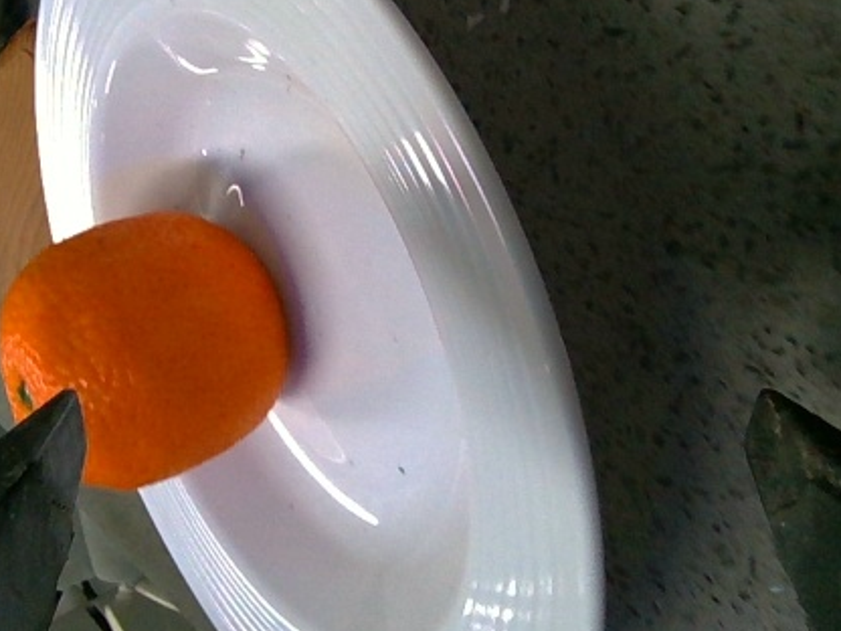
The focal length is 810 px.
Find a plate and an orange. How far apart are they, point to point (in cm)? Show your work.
Plate: at (393, 545), depth: about 19.1 cm
Orange: at (150, 312), depth: about 18.9 cm
Offset in the image plane: about 8.0 cm
Depth offset = 19.1 - 18.9 = 0.2 cm
Straight-line distance = sqrt(offset in the image plane^2 + depth offset^2) = sqrt(8.0^2 + 0.2^2) = 8.0 cm
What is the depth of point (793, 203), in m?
0.104
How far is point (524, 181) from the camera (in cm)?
13.9
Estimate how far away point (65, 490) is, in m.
0.094
